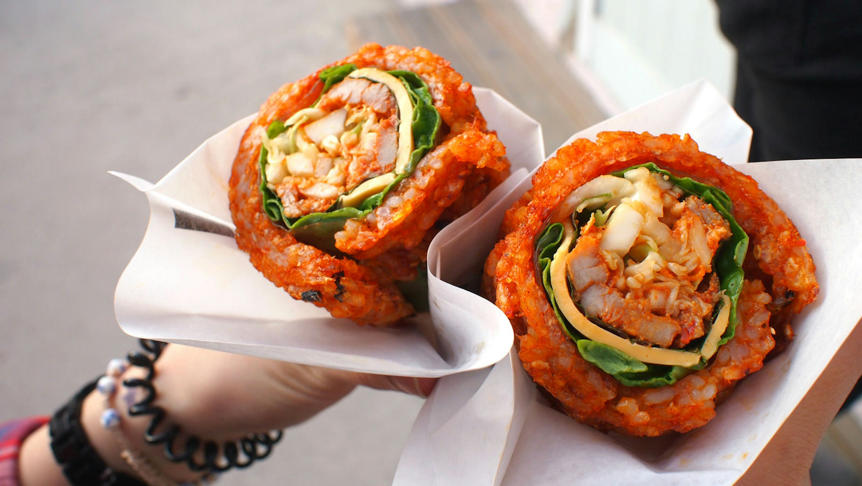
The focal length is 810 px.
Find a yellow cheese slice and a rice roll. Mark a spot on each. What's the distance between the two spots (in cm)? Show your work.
Yellow cheese slice: pixel (599, 331), depth: about 19.5 cm
Rice roll: pixel (647, 282), depth: about 19.8 cm
Difference across the image: about 1.7 cm
Depth difference = 19.8 - 19.5 = 0.3 cm
Straight-line distance = sqrt(difference across the image^2 + depth difference^2) = sqrt(1.7^2 + 0.3^2) = 1.7 cm
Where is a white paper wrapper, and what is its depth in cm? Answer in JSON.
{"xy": [263, 312], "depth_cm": 24.3}
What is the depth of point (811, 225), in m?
0.211
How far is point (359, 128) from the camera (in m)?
0.225
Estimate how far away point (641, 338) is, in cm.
19.6
